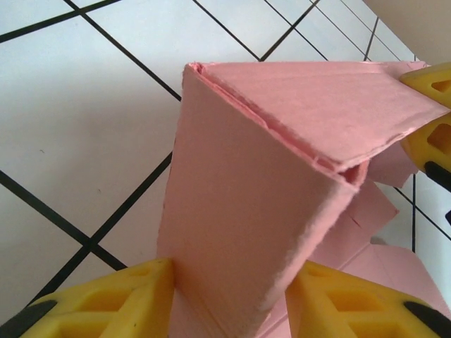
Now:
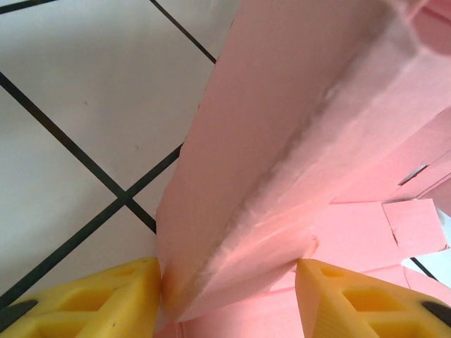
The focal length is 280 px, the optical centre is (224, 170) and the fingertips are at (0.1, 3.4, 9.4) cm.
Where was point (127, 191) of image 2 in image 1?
[92, 238]
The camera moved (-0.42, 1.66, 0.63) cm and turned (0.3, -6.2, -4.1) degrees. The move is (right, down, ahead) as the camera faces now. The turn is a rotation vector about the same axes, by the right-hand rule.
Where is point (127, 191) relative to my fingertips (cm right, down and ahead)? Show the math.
Same point in image 1: (92, 238)
Lens distortion: small
Without the rotation = (92, 238) rotated by (-0.3, 6.2, 4.1) degrees = (123, 228)
Disparity in y = 228 − 191 = 37 px
Pixels from centre = 228 − 170 = 58 px
Depth = (focal length × move down − pixels from centre × move ahead) / disparity = (280 × 1.66 − 58 × 0.63) / 37 = (464.8 − 36.54) / 37 = 428.26 / 37 = 11.6 cm
Right of the camera = (x − centre x) × depth / focal length = (127 − 224) × 11.6 / 280 = -4.0 cm
Down from the camera = (y − centre y) × depth / focal length = (191 − 170) × 11.6 / 280 = 0.9 cm
From the fingertips = (right, down, depth) − fingertips = (-4.0, 0.9, 11.6) − (0.1, 3.4, 9.4) = (-4.1, -2.5, 2.2) cm
Would closing now pinch that exact spot? no
